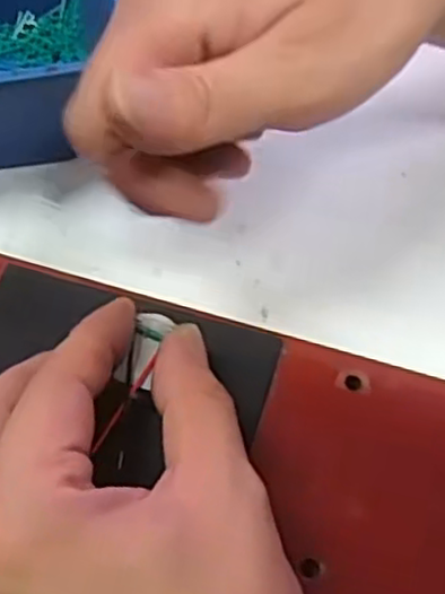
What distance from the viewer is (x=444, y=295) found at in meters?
0.309

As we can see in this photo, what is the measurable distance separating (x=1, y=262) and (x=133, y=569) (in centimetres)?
14.1

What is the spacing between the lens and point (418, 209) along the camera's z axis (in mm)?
327

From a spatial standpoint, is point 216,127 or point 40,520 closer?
point 40,520

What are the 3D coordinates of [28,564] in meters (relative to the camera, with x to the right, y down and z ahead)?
(-0.041, 0.056, 0.163)

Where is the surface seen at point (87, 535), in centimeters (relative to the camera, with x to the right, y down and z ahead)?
(-2.9, 5.2, 16.8)

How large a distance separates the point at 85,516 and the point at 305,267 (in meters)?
0.164

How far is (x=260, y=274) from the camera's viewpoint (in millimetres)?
308

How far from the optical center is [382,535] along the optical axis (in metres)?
0.233

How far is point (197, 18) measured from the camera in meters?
0.210

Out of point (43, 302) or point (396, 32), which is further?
point (43, 302)

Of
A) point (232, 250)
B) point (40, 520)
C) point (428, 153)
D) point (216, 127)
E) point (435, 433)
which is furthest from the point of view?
point (428, 153)

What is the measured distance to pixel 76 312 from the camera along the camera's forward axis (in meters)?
0.251

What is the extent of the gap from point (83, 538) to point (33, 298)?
0.113m

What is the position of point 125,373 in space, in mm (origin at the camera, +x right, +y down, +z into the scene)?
(-30, 23, 238)

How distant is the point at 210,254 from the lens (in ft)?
1.013

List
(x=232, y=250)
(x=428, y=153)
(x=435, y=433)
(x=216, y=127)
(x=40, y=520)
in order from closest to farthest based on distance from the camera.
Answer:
(x=40, y=520), (x=216, y=127), (x=435, y=433), (x=232, y=250), (x=428, y=153)

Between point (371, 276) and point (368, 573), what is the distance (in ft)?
0.397

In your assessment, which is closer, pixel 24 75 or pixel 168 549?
pixel 168 549

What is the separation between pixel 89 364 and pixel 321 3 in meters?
0.115

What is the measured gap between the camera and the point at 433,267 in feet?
1.030

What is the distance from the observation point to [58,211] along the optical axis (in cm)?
31.5

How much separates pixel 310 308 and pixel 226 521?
134 millimetres
